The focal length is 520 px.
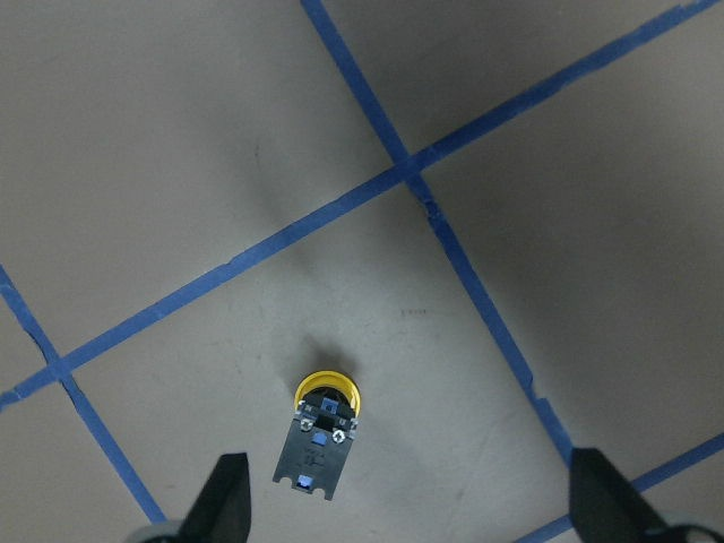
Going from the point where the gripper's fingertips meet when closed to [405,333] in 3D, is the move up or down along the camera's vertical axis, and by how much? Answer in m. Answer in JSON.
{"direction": "up", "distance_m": 0.022}

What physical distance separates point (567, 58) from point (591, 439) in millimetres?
223

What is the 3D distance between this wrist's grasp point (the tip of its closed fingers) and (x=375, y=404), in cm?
15.6

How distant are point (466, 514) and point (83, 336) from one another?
10.02 inches

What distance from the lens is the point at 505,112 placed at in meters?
0.294

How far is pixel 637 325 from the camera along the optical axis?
309 mm

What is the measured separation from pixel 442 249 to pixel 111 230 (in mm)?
191

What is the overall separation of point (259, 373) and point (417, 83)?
0.191m

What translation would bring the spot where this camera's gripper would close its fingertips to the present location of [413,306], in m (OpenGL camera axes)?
(0.016, 0.039, -0.147)

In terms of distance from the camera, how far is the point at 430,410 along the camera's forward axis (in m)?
0.315

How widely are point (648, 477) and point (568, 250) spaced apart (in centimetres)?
15.0

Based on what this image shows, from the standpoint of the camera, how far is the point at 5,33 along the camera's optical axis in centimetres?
28.9

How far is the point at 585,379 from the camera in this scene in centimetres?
31.3

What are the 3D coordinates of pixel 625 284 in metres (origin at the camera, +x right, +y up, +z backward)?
(0.152, -0.006, -0.306)

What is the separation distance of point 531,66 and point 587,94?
3.6cm

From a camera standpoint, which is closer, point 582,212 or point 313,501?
point 582,212

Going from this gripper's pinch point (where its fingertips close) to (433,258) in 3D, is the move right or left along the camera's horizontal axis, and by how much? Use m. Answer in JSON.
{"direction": "right", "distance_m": 0.027}

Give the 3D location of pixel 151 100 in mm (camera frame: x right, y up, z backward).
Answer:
(-120, 97, -294)

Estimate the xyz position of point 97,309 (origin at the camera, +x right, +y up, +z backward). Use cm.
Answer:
(-15.7, -2.1, -30.7)

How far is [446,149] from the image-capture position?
0.296 m

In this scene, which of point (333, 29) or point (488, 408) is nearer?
point (333, 29)

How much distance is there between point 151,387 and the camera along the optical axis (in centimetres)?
31.3

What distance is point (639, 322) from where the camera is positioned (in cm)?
30.9

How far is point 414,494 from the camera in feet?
1.053
